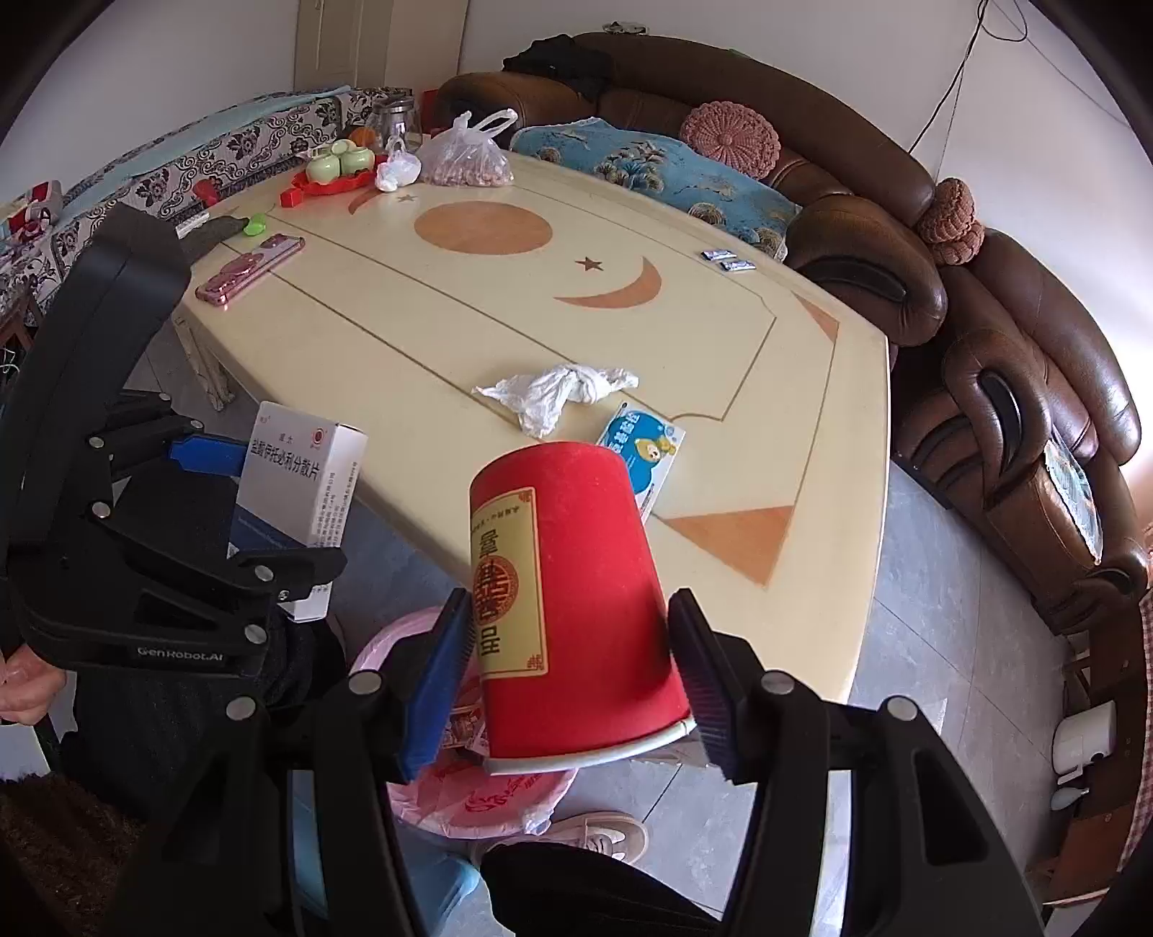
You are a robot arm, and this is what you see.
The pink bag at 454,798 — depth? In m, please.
Approximately 0.411 m.
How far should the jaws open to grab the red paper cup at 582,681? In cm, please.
Approximately 4.9 cm.
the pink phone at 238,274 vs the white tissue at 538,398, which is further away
The pink phone.
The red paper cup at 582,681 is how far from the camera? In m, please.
Approximately 0.092 m.
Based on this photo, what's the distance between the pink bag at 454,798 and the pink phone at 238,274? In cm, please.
Approximately 70.8 cm.
